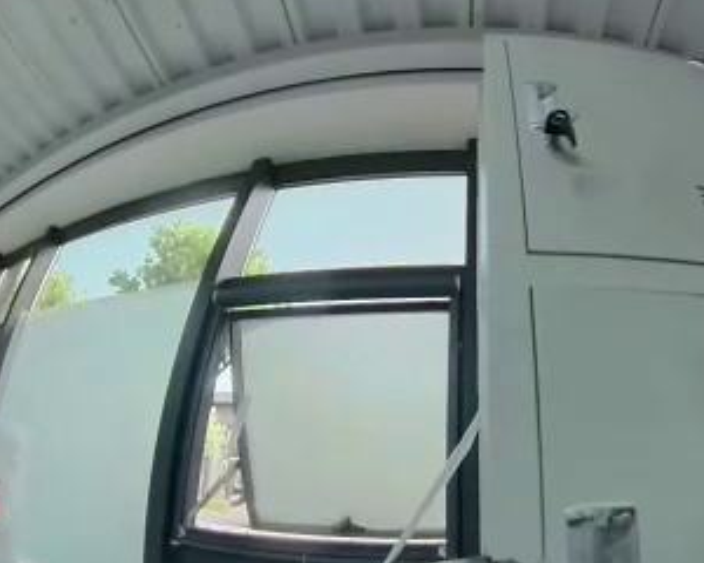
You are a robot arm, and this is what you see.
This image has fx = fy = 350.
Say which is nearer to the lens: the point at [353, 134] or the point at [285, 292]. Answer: point at [285, 292]
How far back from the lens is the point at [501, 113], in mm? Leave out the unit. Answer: 348
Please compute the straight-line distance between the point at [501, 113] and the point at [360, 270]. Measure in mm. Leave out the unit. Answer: 873
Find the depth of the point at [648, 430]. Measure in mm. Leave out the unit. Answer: 138
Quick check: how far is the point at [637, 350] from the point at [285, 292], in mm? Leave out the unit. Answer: 1153
